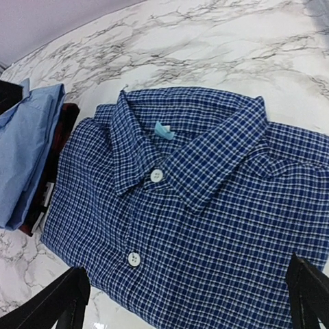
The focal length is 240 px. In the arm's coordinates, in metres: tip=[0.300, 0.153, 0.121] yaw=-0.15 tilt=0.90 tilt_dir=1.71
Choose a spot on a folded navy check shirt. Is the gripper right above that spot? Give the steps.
Folded navy check shirt: at (193, 206)
Where the gripper would land: (219, 270)
Offset right in the image ~ -0.017 m
Offset up in the image ~ 0.051 m
Image right, in the arm's axes = (cos(yaw), sin(yaw)) = (cos(-0.15), sin(-0.15)) = (0.989, -0.149)
Image up, in the arm's axes = (-sin(yaw), cos(yaw)) = (0.149, 0.989)
Move = offset right * image right + offset up * image up = -0.017 * (0.989, -0.149) + 0.051 * (0.149, 0.989) = (-0.009, 0.053) m
Goal = tip + move = (0.300, 0.153) + (-0.009, 0.053) = (0.291, 0.206) m
Length of the move = sqrt((-0.009)**2 + 0.053**2) = 0.054 m
Lined up (within 0.02 m)? 0.054 >= 0.02, so no
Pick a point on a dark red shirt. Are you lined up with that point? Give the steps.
Dark red shirt: at (66, 120)
Where the gripper would land: (219, 270)
Offset right in the image ~ -0.219 m
Offset up in the image ~ 0.199 m
Image right, in the arm's axes = (cos(yaw), sin(yaw)) = (cos(-0.15), sin(-0.15)) = (0.989, -0.149)
Image up, in the arm's axes = (-sin(yaw), cos(yaw)) = (0.149, 0.989)
Move = offset right * image right + offset up * image up = -0.219 * (0.989, -0.149) + 0.199 * (0.149, 0.989) = (-0.187, 0.229) m
Goal = tip + move = (0.300, 0.153) + (-0.187, 0.229) = (0.113, 0.382) m
Length of the move = sqrt((-0.187)**2 + 0.229**2) = 0.296 m
Lined up (within 0.02 m)? 0.296 >= 0.02, so no
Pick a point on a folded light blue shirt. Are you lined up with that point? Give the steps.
Folded light blue shirt: at (8, 157)
Where the gripper would land: (219, 270)
Offset right in the image ~ -0.279 m
Offset up in the image ~ 0.128 m
Image right, in the arm's axes = (cos(yaw), sin(yaw)) = (cos(-0.15), sin(-0.15)) = (0.989, -0.149)
Image up, in the arm's axes = (-sin(yaw), cos(yaw)) = (0.149, 0.989)
Move = offset right * image right + offset up * image up = -0.279 * (0.989, -0.149) + 0.128 * (0.149, 0.989) = (-0.257, 0.168) m
Goal = tip + move = (0.300, 0.153) + (-0.257, 0.168) = (0.043, 0.321) m
Length of the move = sqrt((-0.257)**2 + 0.168**2) = 0.307 m
Lined up (within 0.02 m)? 0.307 >= 0.02, so no
